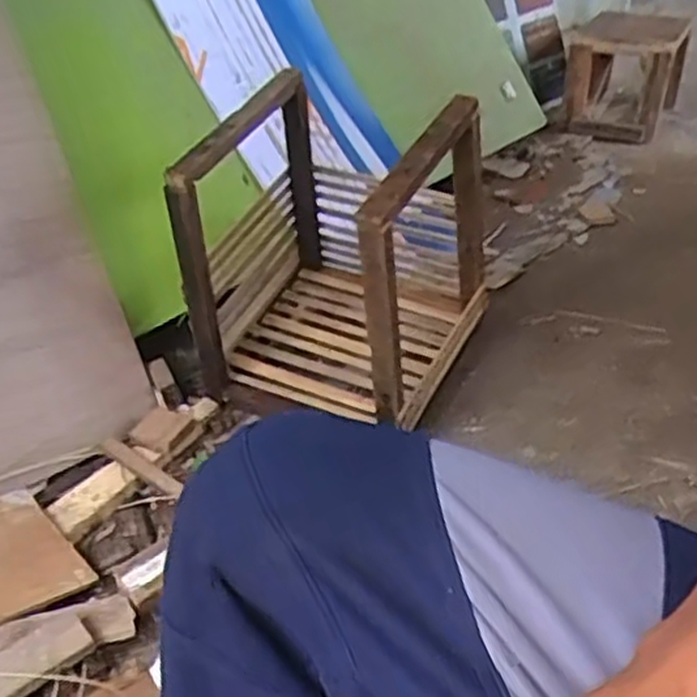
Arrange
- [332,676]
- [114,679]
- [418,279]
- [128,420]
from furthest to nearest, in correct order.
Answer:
1. [418,279]
2. [128,420]
3. [114,679]
4. [332,676]

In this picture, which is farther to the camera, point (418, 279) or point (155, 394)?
point (418, 279)

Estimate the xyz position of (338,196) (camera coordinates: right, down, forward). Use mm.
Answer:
(-14, -223, 1242)

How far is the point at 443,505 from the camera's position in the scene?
373 millimetres

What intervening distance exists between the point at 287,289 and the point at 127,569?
53.3 cm

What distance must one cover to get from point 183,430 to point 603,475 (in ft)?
1.763

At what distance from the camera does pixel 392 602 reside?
35.5 centimetres

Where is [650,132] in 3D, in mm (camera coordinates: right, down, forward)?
(718, -513, 1994)

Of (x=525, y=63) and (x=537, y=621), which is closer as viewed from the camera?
(x=537, y=621)

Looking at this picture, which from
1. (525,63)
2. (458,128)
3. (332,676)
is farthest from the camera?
(525,63)

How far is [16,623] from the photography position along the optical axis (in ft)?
2.756

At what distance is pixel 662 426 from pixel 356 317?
0.450 m

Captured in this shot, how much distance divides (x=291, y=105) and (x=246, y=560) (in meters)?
0.877

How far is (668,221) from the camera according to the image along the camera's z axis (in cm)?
171.8

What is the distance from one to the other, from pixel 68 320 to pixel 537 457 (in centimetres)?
64.4

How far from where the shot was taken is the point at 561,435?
1.124m

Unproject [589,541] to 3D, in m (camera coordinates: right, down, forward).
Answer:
(0.113, 0.090, 0.392)

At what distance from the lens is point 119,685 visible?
0.809 metres

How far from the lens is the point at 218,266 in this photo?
43.97 inches

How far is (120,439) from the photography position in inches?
42.89

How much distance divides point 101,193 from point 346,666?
3.278 ft

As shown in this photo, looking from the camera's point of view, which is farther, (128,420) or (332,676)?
(128,420)

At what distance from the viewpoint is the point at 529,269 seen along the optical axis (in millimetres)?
1500
